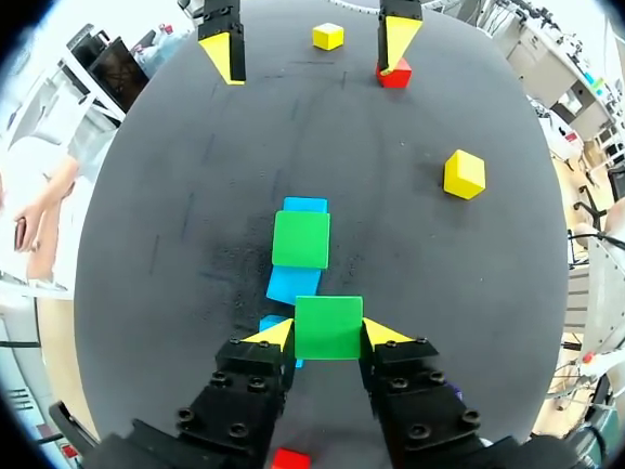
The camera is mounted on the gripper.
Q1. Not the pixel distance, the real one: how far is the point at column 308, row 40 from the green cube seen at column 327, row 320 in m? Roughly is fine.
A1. 0.36

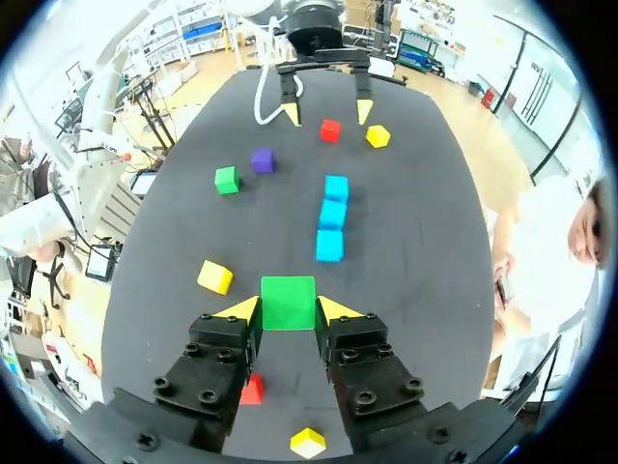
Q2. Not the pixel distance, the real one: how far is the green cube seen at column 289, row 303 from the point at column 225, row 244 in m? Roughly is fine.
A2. 0.20

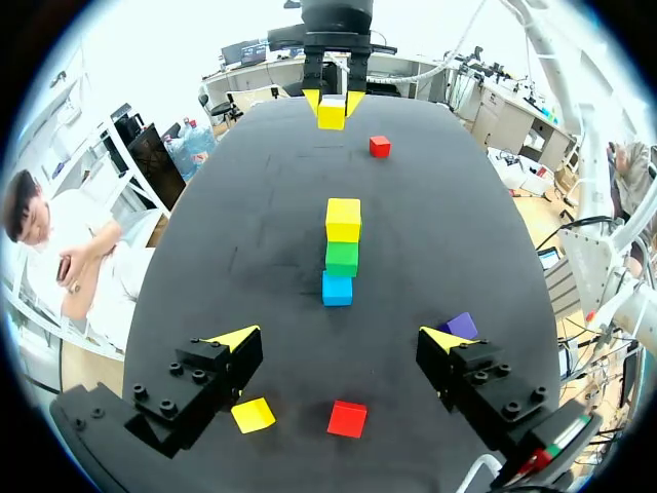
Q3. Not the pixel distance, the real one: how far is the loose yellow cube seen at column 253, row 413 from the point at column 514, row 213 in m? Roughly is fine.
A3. 0.51

